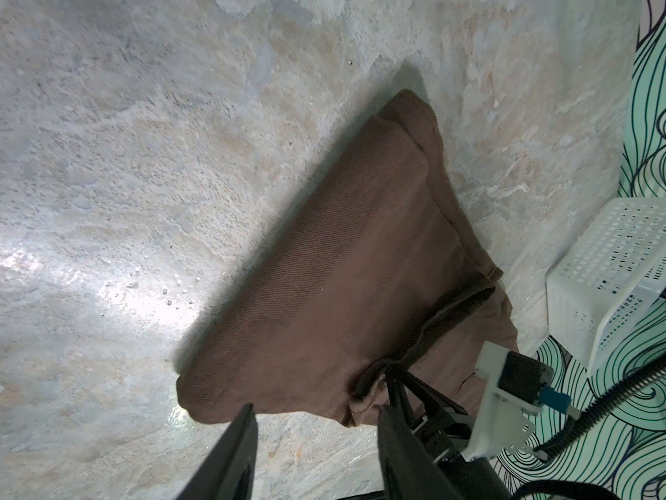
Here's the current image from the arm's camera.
additional distance the spot at (358, 139) beyond the spot at (75, 23) (cm): 8.0
the spot at (169, 128) distance from lens (cm): 13.6
the spot at (587, 58) distance from viewpoint (cm): 31.8
